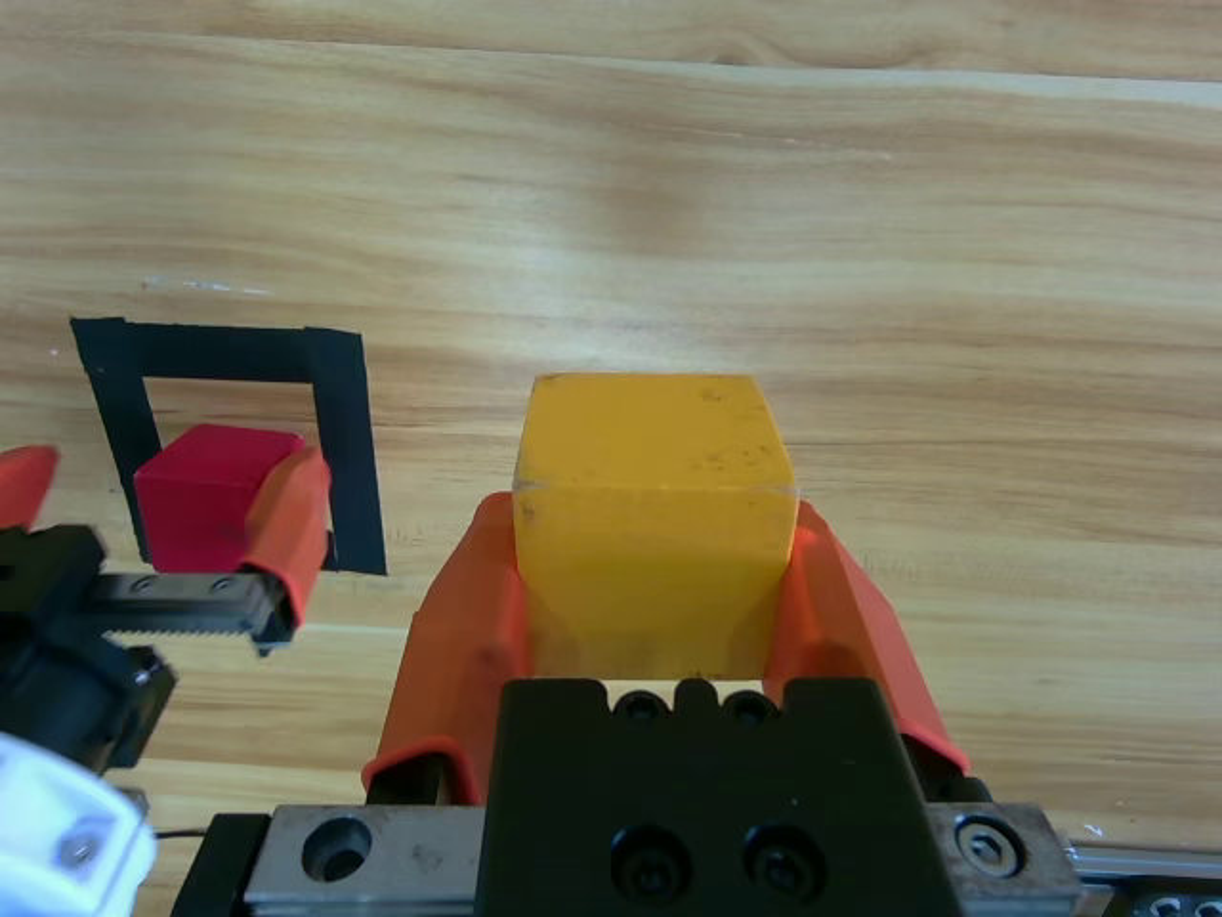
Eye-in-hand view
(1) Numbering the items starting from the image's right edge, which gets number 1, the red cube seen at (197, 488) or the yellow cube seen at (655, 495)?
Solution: The yellow cube
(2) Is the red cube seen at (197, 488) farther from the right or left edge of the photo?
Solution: Right
